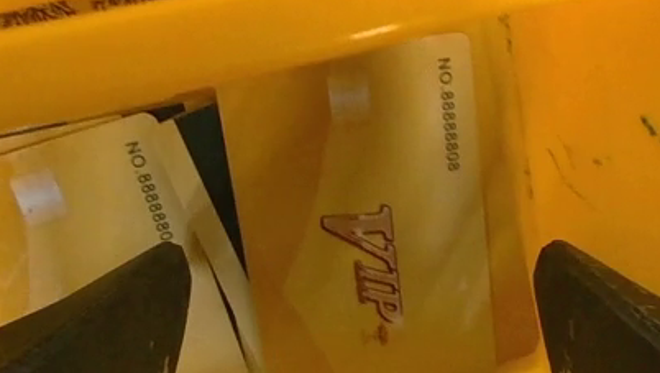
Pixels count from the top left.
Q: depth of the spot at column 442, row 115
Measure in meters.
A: It's about 0.151 meters away.
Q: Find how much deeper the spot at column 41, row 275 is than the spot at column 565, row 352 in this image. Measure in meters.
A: 0.021 meters.
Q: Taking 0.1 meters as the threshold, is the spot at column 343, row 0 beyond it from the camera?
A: nope
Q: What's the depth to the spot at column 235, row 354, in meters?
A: I'd say 0.162 meters.
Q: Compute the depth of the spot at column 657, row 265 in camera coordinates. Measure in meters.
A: It's about 0.128 meters away.
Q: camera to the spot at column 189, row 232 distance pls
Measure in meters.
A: It's roughly 0.153 meters from the lens.
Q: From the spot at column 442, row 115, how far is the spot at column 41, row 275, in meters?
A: 0.090 meters
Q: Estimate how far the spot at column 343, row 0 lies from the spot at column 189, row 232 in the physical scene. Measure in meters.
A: Roughly 0.080 meters in a straight line.
